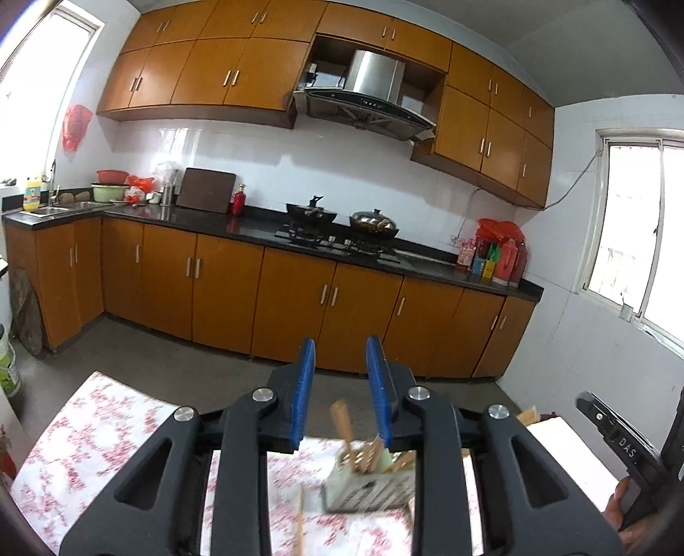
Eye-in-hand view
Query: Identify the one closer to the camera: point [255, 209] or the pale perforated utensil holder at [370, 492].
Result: Comparing how far point [255, 209] and the pale perforated utensil holder at [370, 492] are from the camera, the nearer is the pale perforated utensil holder at [370, 492].
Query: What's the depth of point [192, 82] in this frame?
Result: The range from the camera to point [192, 82] is 1.11 m.
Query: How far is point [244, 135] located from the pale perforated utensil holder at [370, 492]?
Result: The real-world distance between point [244, 135] and the pale perforated utensil holder at [370, 492] is approximately 2.01 m.
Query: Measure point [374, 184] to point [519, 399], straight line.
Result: The real-world distance between point [374, 184] and point [519, 399] is approximately 1.97 m.
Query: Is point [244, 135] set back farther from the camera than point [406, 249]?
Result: no
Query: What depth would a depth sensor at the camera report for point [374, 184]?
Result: The camera is separated from point [374, 184] by 1.81 m.
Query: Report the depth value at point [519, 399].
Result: The depth of point [519, 399] is 1.51 m.
